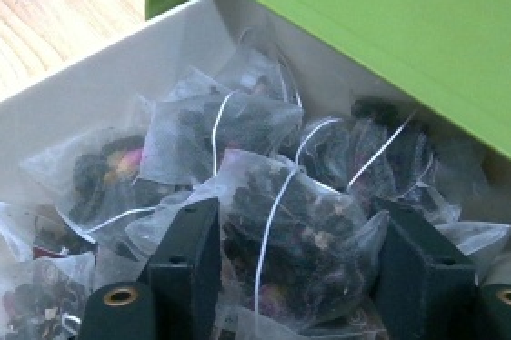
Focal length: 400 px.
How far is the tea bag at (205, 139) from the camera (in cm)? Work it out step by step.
Actual size: about 5.3 cm
Edges: (144, 147), (299, 127)
Size in pixels = sqrt((299 - 144)^2 + (147 - 127)^2) = 156 px
Depth = focal length * actual size / size in pixels = 400 * 5.3 / 156 = 13.6 cm
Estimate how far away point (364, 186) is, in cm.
11.5
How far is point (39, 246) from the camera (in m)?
0.129
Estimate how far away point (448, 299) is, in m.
0.072
